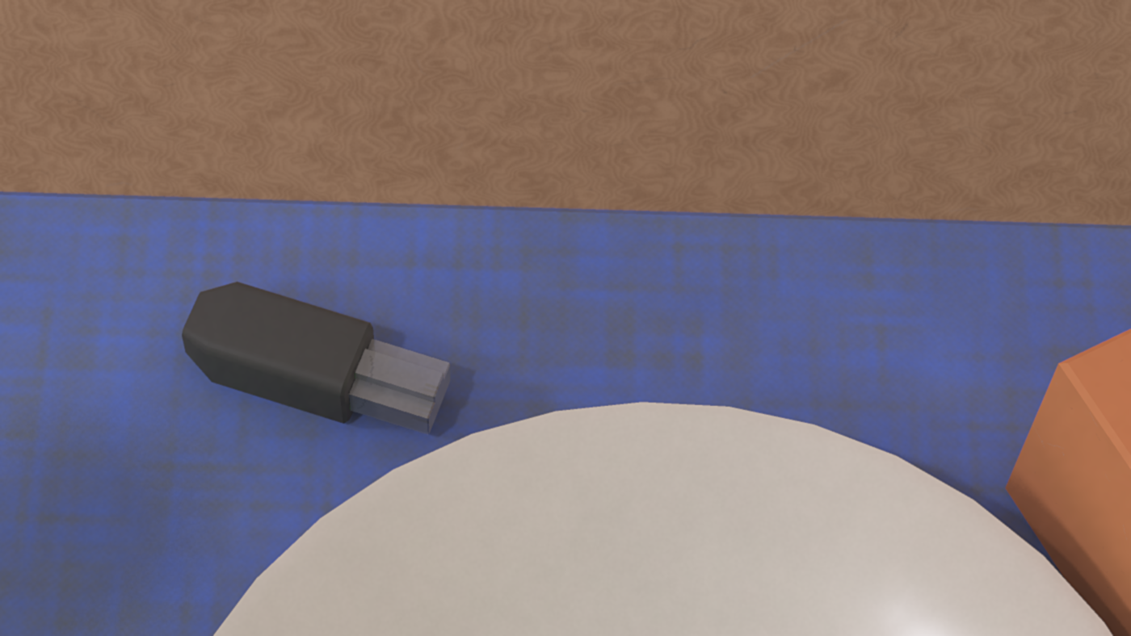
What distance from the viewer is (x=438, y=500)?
44.1 cm

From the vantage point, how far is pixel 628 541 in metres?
0.447

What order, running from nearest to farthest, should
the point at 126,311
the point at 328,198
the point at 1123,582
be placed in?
the point at 1123,582, the point at 126,311, the point at 328,198

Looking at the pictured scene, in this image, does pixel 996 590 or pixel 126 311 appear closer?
pixel 996 590

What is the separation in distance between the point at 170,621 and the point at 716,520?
0.095 metres

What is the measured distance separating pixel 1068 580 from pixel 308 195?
27.50 inches

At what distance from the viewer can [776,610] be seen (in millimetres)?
446

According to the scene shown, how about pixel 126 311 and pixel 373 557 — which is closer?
pixel 373 557

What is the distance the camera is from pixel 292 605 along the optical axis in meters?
0.431

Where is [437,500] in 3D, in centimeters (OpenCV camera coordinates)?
(-2.2, 3.1, 44.0)

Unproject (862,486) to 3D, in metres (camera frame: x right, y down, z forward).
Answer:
(0.050, 0.029, 0.443)

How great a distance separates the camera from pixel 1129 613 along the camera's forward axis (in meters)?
0.438

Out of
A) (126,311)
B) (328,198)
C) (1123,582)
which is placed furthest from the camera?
(328,198)

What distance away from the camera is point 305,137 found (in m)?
1.078

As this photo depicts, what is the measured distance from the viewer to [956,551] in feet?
1.441

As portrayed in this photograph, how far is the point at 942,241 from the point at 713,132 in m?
0.582

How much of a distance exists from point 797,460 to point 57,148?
697 mm

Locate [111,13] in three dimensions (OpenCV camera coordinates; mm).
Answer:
(-174, -117, 1001)

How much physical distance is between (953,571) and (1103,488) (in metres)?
0.030

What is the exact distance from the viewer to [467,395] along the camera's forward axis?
1.549 feet

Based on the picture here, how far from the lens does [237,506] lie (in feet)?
1.511

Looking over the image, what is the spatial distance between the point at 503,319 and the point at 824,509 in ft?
0.240
